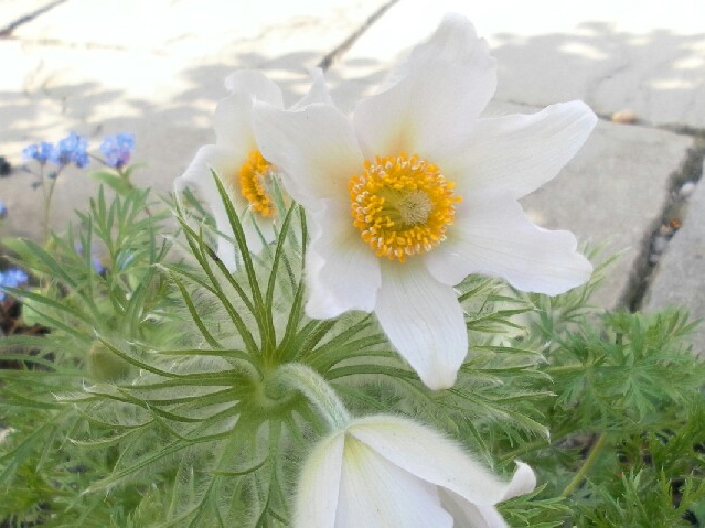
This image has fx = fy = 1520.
The depth of the spot at pixel <337, 507> is 29 cm.
A string stretched from the flower petal located at <310, 527> to the flower center located at <402, 205> would measure 7 cm.
The camera sees the flower petal located at <310, 527> at a depth of 29 cm.
From the spot at pixel <337, 507> to the spot at pixel <360, 160> it is 7 cm.
